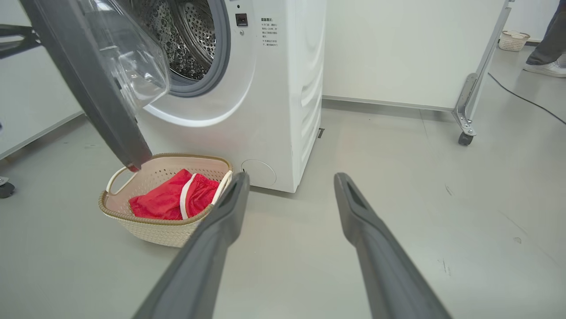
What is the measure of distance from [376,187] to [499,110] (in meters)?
0.88

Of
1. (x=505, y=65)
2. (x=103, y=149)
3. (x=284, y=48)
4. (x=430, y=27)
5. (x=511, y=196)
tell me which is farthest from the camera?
(x=505, y=65)

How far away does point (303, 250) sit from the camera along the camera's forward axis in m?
0.52

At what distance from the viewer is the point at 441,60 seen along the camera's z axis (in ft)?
2.52

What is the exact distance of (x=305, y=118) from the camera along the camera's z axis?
61.4 cm

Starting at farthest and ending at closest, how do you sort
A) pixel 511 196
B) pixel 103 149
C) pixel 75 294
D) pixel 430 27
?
pixel 103 149, pixel 430 27, pixel 511 196, pixel 75 294

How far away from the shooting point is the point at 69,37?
0.22m

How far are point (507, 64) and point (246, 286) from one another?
225.6 centimetres

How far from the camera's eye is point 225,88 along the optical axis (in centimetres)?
48.6

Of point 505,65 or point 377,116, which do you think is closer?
point 377,116

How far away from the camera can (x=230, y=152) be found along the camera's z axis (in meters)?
0.58

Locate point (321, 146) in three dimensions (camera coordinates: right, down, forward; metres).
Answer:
(0.149, -0.120, 0.848)

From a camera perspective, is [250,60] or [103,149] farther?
[103,149]

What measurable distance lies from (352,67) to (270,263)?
0.82 m

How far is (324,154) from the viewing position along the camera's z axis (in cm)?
80.5

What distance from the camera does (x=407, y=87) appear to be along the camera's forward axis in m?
0.87

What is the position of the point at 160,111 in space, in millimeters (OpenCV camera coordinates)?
(-326, -174, 576)

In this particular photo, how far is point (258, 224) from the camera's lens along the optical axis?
0.58m

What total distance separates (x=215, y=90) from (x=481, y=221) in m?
0.73

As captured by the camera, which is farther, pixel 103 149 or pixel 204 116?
pixel 103 149

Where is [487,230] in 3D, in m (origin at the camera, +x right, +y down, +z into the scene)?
(0.506, 0.130, 0.519)

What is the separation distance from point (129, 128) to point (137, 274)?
37.3cm

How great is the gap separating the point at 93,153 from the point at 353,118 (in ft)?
3.75
